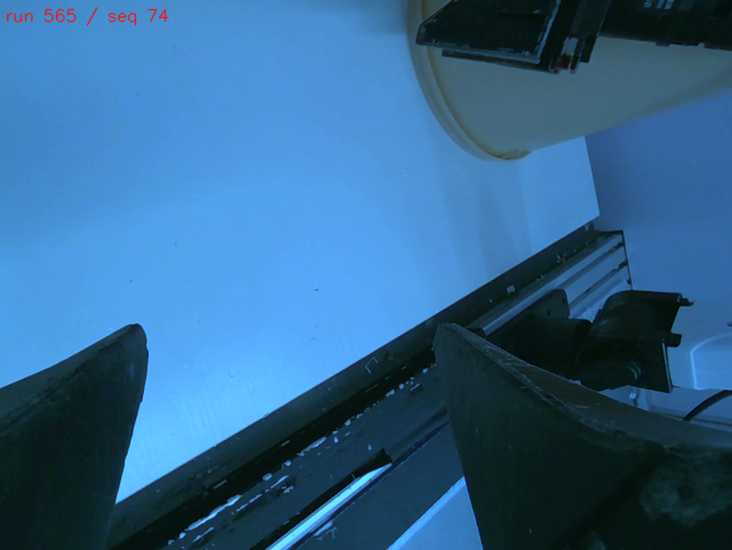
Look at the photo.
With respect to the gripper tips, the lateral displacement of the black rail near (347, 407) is 0.044 m to the right.
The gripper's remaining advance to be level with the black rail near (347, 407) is 0.093 m.
